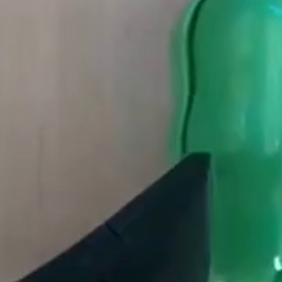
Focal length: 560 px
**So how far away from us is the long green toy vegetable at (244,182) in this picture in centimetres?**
11.4

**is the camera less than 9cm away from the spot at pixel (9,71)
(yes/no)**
no

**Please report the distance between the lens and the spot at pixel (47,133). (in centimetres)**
15.0

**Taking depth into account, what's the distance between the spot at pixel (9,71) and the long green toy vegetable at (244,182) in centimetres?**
7.2

